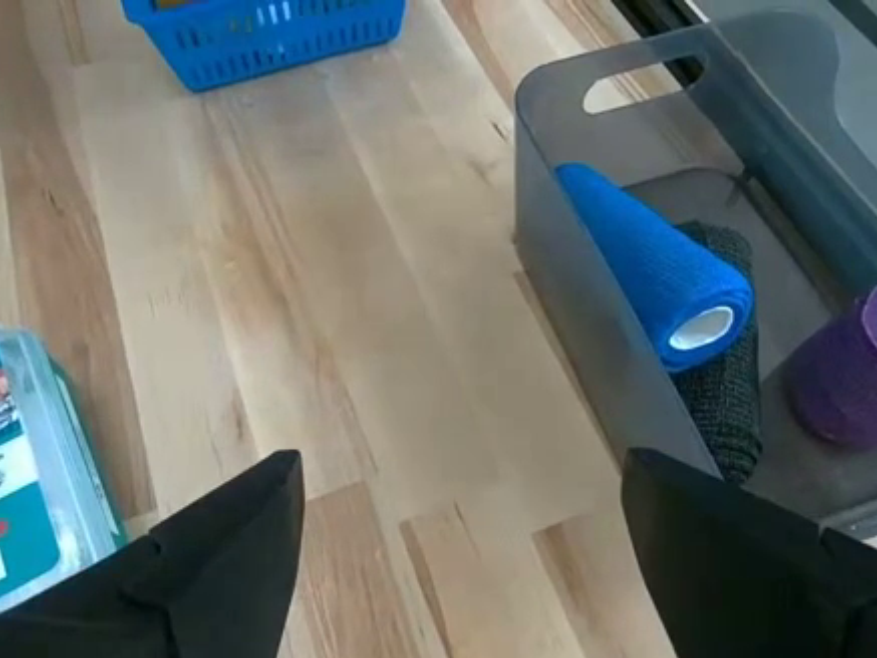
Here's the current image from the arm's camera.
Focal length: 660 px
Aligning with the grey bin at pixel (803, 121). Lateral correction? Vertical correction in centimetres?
right 16.0, up 5.6
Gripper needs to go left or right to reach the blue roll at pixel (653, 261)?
right
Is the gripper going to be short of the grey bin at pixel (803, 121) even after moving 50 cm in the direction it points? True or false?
False
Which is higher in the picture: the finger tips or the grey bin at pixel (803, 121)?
The grey bin at pixel (803, 121)
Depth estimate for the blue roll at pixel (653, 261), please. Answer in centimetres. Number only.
22.6
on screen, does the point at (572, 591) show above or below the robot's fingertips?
Below
